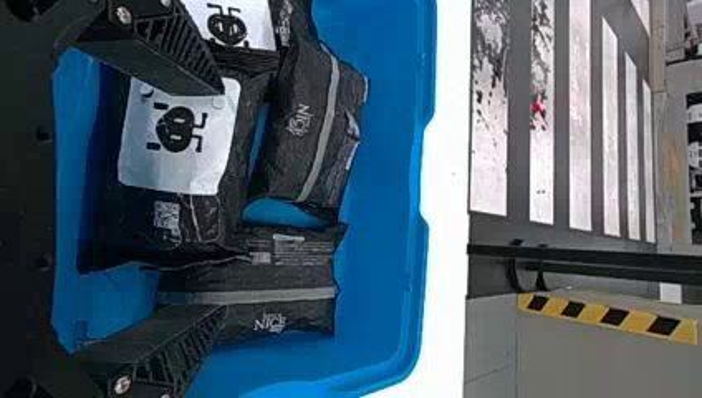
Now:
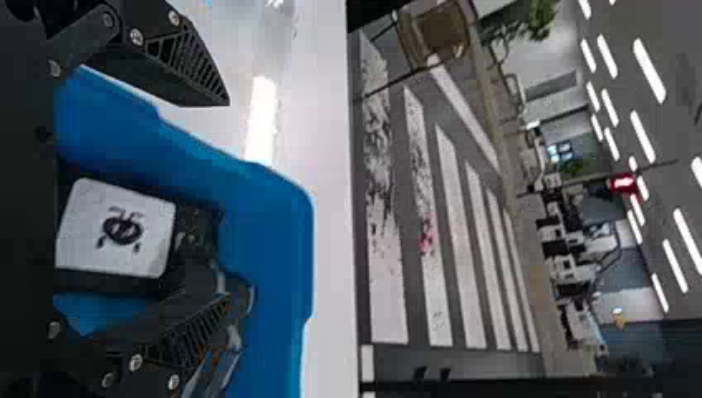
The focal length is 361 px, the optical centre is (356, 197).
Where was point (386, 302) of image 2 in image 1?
[487, 174]
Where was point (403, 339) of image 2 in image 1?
[501, 212]
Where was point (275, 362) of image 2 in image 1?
[395, 161]
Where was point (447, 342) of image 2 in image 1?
[548, 220]
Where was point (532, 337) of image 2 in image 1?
[648, 227]
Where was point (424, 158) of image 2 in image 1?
[548, 14]
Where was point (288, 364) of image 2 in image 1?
[409, 162]
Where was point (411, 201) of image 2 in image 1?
[526, 67]
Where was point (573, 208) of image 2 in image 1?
out of view
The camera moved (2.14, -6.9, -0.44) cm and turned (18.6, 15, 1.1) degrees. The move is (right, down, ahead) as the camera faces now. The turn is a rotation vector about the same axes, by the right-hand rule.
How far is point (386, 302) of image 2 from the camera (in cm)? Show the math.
In image 1: (487, 174)
Lens distortion: small
Corrected for the turn = (487, 174) rotated by (-18.6, -15, -1.1) degrees = (390, 290)
Parallax in y = 290 − 302 = -12 px
Pixels from centre = 290 − 197 = 93 px
Depth = (focal length × move down − pixels from centre × move ahead) ÷ parallax = (361 × (-6.9) − 93 × (-0.44)) ÷ (-12) = (-2490.9 − (-40.92)) ÷ (-12) = -2449.98 ÷ (-12) = 204.2 cm
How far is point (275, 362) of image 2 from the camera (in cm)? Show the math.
In image 1: (395, 161)
Lens distortion: small
Corrected for the turn = (395, 161) rotated by (-18.6, -15, -1.1) degrees = (299, 281)
Parallax in y = 281 − 362 = -81 px
Pixels from centre = 281 − 197 = 84 px
Depth = (focal length × move down − pixels from centre × move ahead) ÷ parallax = (361 × (-6.9) − 84 × (-0.44)) ÷ (-81) = (-2490.9 − (-36.96)) ÷ (-81) = -2453.94 ÷ (-81) = 30.3 cm
